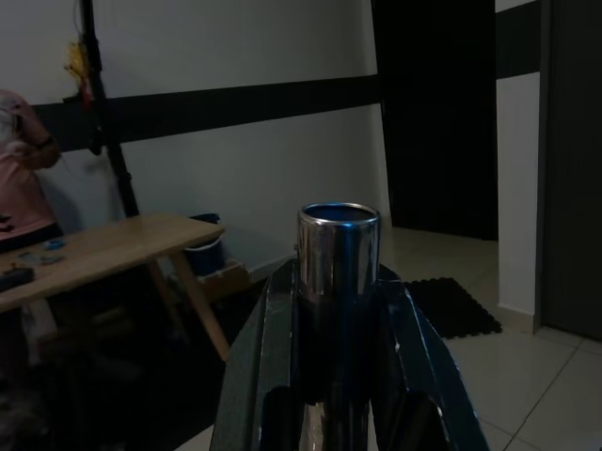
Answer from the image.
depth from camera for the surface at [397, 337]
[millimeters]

70 millimeters

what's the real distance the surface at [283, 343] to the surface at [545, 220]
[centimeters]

138.8 centimeters

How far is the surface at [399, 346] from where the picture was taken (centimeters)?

6.9 centimeters

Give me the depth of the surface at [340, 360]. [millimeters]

80 millimeters

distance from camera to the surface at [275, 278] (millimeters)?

88 millimeters

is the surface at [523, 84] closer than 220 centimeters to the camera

Yes

